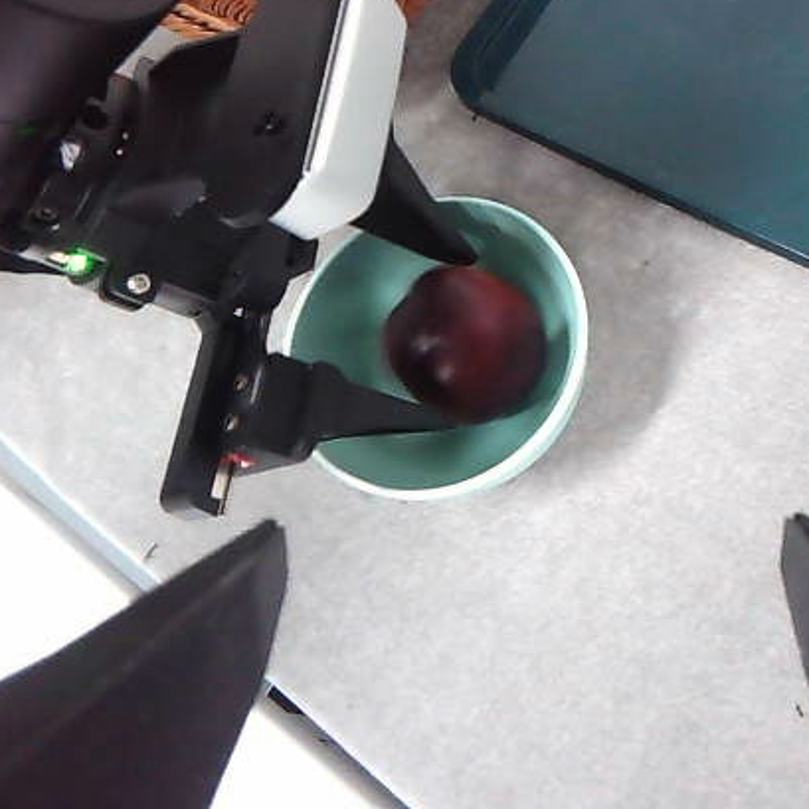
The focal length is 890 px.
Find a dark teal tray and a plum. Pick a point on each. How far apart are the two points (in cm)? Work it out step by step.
Dark teal tray: pixel (798, 76), depth ≈ 39.1 cm
Plum: pixel (465, 341), depth ≈ 32.1 cm
Offset across the image ≈ 18.1 cm
Depth offset = 39.1 − 32.1 = 7.0 cm
Total distance = √(offset across the image² + depth offset²) = √(18.1² + 7.0²) = 19.4 cm
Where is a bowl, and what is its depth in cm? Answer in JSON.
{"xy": [558, 384], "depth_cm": 34.4}
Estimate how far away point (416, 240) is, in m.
0.330
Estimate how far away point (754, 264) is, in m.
0.368
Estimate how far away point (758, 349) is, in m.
0.355
